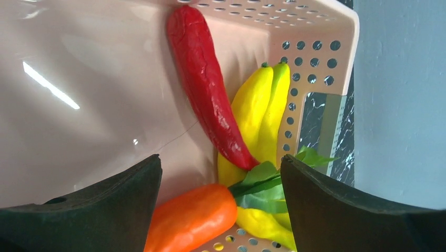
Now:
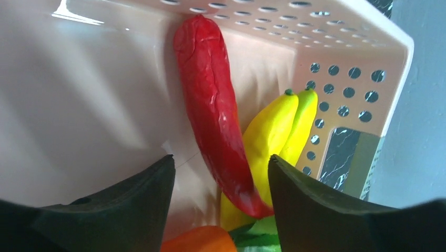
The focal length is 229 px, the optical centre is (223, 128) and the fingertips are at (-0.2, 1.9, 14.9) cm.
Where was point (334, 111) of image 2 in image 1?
[304, 79]
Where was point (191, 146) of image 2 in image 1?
[189, 116]
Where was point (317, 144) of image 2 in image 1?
[294, 110]
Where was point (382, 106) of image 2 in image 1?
[341, 70]
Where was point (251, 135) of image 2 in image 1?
[238, 103]
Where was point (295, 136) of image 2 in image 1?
[275, 103]
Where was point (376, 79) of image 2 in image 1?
[334, 48]
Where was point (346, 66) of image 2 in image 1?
[310, 40]
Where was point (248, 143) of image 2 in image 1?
[236, 109]
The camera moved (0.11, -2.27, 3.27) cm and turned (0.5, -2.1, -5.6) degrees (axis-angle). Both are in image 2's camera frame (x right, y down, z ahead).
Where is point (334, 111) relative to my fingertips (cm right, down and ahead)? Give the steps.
Match in image 1: (304, 79)
Lens distortion: small
With the camera's turn undone = (304, 79) rotated by (-0.5, 2.1, 5.6) degrees = (318, 89)
Disparity in y = 89 − 111 = -22 px
Pixels from centre = 89 − 128 = -39 px
Depth = (focal length × move down − pixels from centre × move ahead) ÷ disparity = (229 × (-2.27) − (-39) × 3.27) ÷ (-22) = (-519.83 − (-127.53)) ÷ (-22) = -392.3 ÷ (-22) = 17.8 cm
Right of the camera = (x − centre x) × depth ÷ focal length = (334 − 223) × 17.8 ÷ 229 = 8.6 cm
Down from the camera = (y − centre y) × depth ÷ focal length = (111 − 128) × 17.8 ÷ 229 = -1.3 cm
From the fingertips = (right, down, depth) − fingertips = (8.6, -1.3, 17.8) − (-0.2, 1.9, 14.9) = (8.8, -3.2, 2.9) cm
Is that point where the fingertips would close? no
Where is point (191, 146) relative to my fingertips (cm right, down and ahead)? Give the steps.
Match in image 1: (189, 116)
Lens distortion: small
With the camera's turn undone = (189, 116) rotated by (-0.5, 2.1, 5.6) degrees = (199, 115)
Disparity in y = 115 − 146 = -31 px
Pixels from centre = 115 − 128 = -13 px
Depth = (focal length × move down − pixels from centre × move ahead) ÷ disparity = (229 × (-2.27) − (-13) × 3.27) ÷ (-31) = (-519.83 − (-42.51)) ÷ (-31) = -477.32 ÷ (-31) = 15.4 cm
Right of the camera = (x − centre x) × depth ÷ focal length = (191 − 223) × 15.4 ÷ 229 = -2.2 cm
Down from the camera = (y − centre y) × depth ÷ focal length = (146 − 128) × 15.4 ÷ 229 = 1.2 cm
From the fingertips = (right, down, depth) − fingertips = (-2.2, 1.2, 15.4) − (-0.2, 1.9, 14.9) = (-2.0, -0.7, 0.5) cm
Is that point where the fingertips would close? maybe
